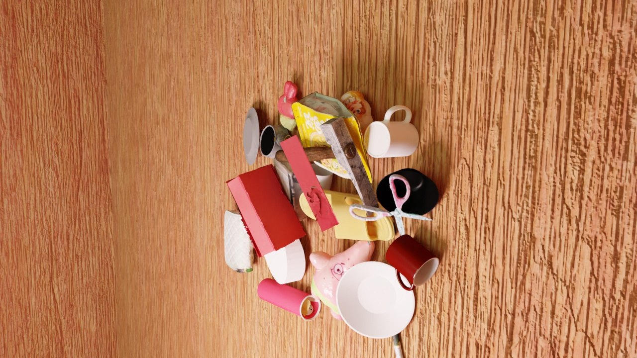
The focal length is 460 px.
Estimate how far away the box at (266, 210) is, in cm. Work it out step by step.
Opposite edges: (248, 171), (282, 247)
Real size across the line of sight ≈ 23.4 cm
Apparent size = √((282 - 248)² + (247 - 171)²) = 83 px
Distance = focal length × real size / apparent size = 460 × 23.4 / 83 = 129.7 cm
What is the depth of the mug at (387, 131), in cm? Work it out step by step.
Opposite edges: (363, 136), (419, 136)
Real size across the line of sight ≈ 11.5 cm
Apparent size = 419 - 363 = 56 px
Distance = focal length × real size / apparent size = 460 × 11.5 / 56 = 94.5 cm
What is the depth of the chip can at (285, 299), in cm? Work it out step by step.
Opposite edges: (258, 283), (318, 312)
Real size across the line of sight ≈ 19.1 cm
Apparent size = √((318 - 258)² + (312 - 283)²) = 67 px
Distance = focal length × real size / apparent size = 460 × 19.1 / 67 = 131.1 cm
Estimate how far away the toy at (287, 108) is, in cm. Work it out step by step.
Opposite edges: (289, 80), (286, 129)
Real size across the line of sight ≈ 13.3 cm
Apparent size = √((289 - 286)² + (129 - 80)²) = 49 px
Distance = focal length × real size / apparent size = 460 × 13.3 / 49 = 124.9 cm
